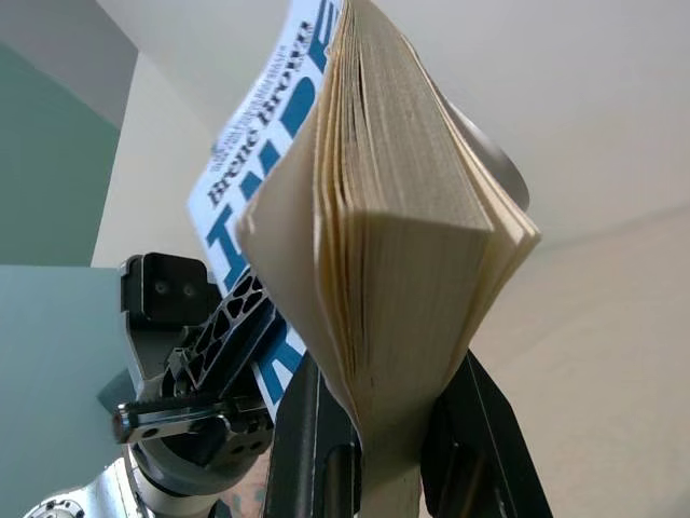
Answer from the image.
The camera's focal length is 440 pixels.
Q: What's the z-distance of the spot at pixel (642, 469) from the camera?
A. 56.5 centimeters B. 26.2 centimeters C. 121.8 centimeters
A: A.
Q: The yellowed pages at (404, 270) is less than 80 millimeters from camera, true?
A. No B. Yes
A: B.
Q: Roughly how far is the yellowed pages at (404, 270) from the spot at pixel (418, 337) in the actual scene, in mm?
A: 11 millimeters
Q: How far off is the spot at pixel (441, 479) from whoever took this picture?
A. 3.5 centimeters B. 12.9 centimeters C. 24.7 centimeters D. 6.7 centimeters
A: D.
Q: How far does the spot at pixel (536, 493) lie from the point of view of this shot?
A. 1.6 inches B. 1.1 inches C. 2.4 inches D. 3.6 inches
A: C.
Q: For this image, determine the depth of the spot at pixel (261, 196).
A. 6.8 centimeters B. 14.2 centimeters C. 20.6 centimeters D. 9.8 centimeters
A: A.
